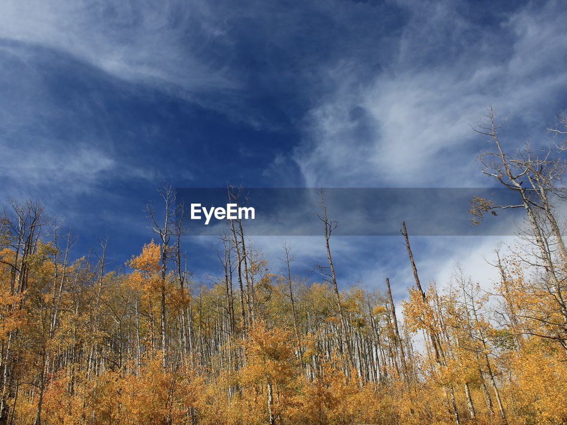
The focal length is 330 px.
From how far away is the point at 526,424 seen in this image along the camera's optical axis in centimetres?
2077

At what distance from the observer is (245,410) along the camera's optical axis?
63.7 ft

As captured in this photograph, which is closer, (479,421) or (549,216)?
(549,216)

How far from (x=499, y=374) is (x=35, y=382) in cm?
2834

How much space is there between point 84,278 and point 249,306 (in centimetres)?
1506

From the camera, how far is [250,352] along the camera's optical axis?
18.0 m

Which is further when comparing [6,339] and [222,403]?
[222,403]

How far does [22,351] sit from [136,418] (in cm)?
808

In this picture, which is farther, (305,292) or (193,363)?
(305,292)

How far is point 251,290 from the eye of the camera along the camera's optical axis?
2259 centimetres

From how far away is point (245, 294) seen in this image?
24.5m

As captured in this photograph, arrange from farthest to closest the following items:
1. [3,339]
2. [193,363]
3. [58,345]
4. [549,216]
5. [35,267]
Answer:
[193,363], [35,267], [58,345], [3,339], [549,216]

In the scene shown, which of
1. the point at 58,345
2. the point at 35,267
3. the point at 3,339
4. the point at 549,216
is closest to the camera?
the point at 549,216

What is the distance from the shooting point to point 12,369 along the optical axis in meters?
18.1

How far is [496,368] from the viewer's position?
2116 centimetres

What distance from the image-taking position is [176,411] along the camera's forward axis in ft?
52.4

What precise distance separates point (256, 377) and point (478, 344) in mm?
13028

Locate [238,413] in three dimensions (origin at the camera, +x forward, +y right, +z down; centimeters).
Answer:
(2090, -291, 1273)

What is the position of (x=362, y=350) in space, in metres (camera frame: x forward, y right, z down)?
(48.47, 11.37, 20.10)

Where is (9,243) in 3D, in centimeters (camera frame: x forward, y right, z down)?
(2031, -1726, 198)

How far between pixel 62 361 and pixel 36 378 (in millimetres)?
8822

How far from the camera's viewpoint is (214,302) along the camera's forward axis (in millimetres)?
40252

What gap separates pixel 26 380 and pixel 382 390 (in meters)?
29.0
